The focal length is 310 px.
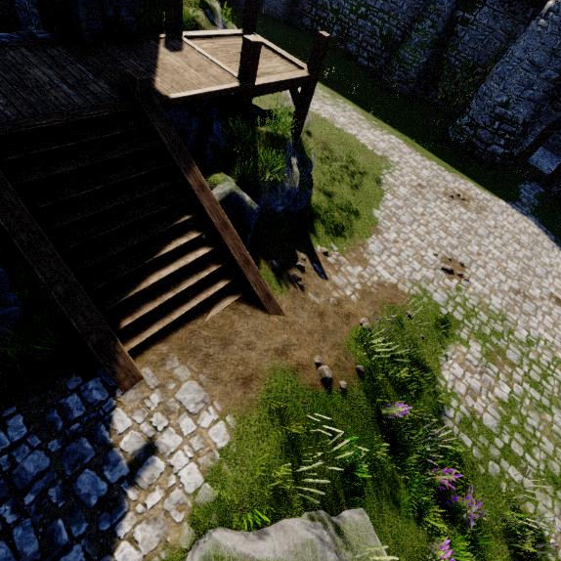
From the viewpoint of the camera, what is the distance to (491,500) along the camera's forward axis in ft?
24.5

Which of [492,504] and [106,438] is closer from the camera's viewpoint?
[106,438]

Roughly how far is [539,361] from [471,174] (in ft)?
38.5

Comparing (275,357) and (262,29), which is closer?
(275,357)

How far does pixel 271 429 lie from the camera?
5515 mm

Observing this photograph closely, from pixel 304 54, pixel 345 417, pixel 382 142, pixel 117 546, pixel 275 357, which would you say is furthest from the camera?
pixel 304 54

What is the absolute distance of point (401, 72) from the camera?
867 inches

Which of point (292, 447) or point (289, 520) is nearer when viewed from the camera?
point (289, 520)

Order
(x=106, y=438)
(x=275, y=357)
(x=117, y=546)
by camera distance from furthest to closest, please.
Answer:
(x=275, y=357) → (x=106, y=438) → (x=117, y=546)

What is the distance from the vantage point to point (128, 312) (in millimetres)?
5481

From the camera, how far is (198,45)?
8.91m

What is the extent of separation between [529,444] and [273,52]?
1384 cm

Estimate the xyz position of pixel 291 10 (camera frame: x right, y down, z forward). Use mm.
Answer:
(975, -23604, 26326)

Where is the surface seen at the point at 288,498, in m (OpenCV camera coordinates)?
(0.13, 3.47, 5.13)

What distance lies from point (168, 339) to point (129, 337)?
645 millimetres

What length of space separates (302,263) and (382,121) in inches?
575

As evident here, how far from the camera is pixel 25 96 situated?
545 centimetres

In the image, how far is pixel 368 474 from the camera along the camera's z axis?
660 centimetres

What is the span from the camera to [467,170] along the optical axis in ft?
58.9

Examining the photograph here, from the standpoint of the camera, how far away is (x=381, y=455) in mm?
6768

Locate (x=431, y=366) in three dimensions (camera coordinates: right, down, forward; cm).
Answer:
(425, 240, 891)

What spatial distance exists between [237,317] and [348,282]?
4707mm

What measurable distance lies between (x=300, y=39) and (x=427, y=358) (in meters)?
26.8
